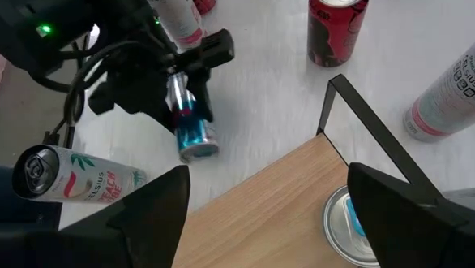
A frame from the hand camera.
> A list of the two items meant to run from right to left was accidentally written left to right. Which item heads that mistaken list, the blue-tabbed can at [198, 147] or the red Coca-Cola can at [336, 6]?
The blue-tabbed can.
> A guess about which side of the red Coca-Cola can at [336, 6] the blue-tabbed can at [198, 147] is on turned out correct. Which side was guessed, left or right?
Left.
